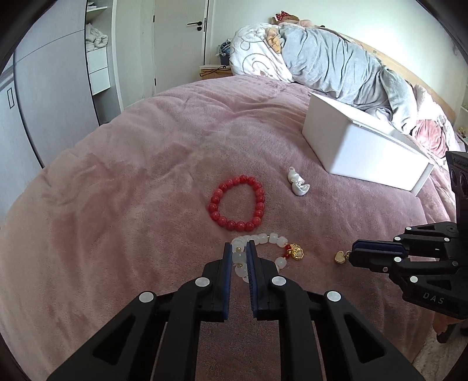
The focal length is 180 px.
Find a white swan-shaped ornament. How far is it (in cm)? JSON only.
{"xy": [298, 185], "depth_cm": 22.4}
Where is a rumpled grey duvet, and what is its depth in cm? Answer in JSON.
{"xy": [336, 64], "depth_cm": 60.7}
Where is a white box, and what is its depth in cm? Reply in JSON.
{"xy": [359, 152], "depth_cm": 22.3}
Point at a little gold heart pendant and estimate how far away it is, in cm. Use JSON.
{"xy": [339, 256], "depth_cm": 16.3}
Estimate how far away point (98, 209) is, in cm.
15.3
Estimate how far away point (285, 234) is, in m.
0.18
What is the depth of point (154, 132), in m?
0.25
